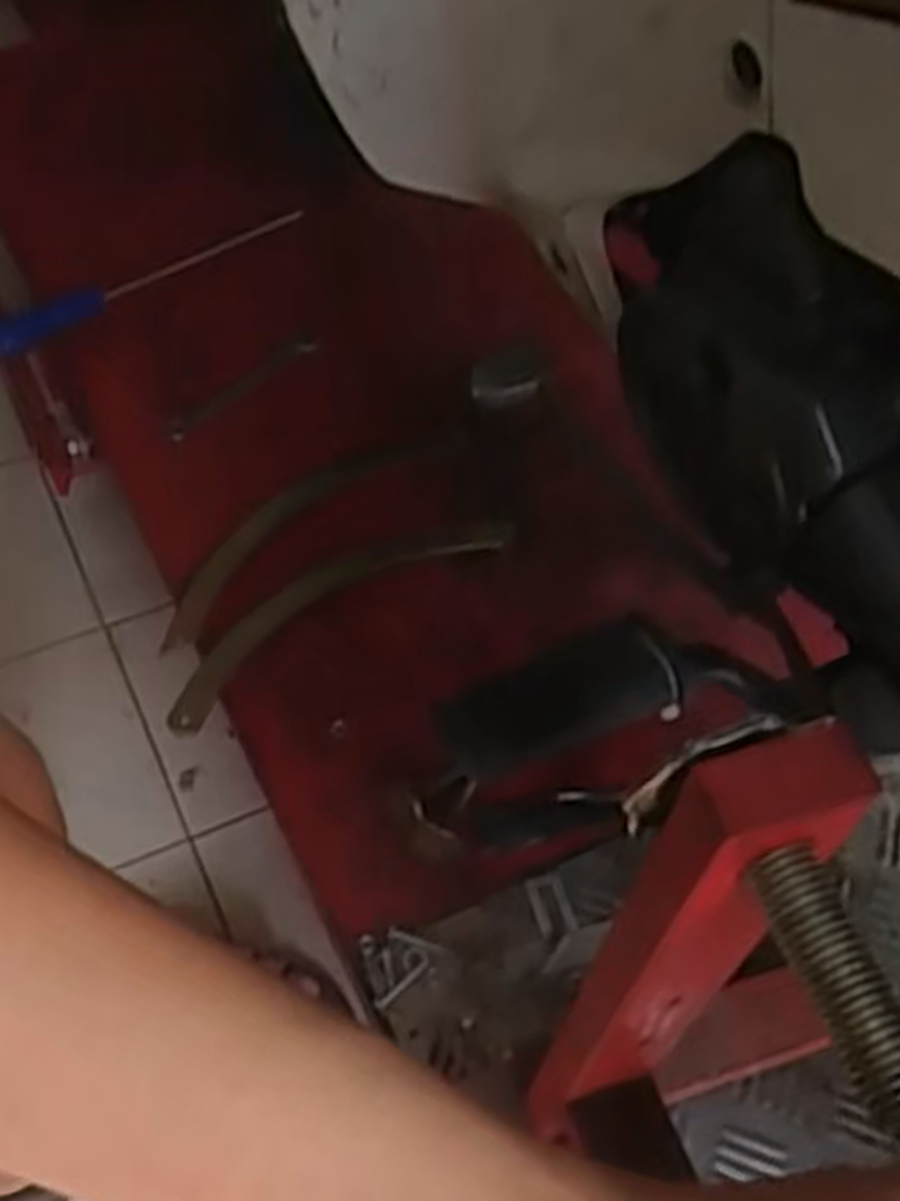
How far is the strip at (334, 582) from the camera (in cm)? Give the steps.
Endpoints: (168, 726), (506, 524)
Actual size ≈ 24.5 cm
Size in pixels = sqrt((506 - 168)^2 + (726 - 524)^2) = 394 px
Focal length ≈ 1200 px
Distance from the camera = focal length * actual size / size in pixels = 1200 * 24.5 / 394 = 74.6 cm
